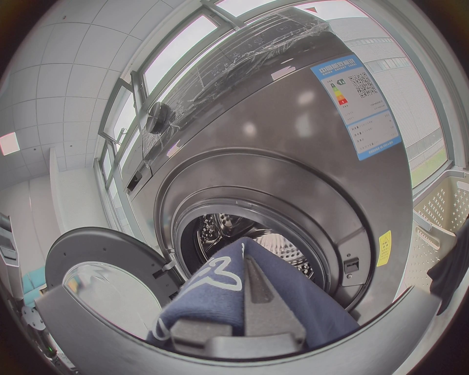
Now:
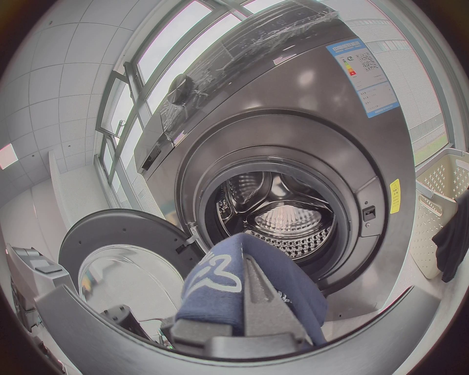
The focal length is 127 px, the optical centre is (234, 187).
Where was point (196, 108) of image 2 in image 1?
[169, 140]
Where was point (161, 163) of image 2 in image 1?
[142, 188]
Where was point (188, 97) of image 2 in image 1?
[163, 127]
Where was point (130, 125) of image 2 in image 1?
[131, 134]
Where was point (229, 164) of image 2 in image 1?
[200, 202]
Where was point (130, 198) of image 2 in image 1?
[125, 207]
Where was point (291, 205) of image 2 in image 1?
[278, 234]
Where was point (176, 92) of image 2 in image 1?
[153, 121]
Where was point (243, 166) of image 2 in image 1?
[214, 206]
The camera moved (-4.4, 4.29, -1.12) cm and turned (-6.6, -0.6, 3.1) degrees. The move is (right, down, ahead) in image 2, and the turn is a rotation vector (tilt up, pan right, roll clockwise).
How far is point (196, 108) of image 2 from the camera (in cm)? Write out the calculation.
Match in image 1: (169, 140)
Lens distortion: too large to triangulate
Depth by eye ≈ 19.3 cm
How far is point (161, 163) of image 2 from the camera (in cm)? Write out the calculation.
Match in image 1: (142, 188)
Lens distortion: too large to triangulate
Depth by eye ≈ 28.9 cm
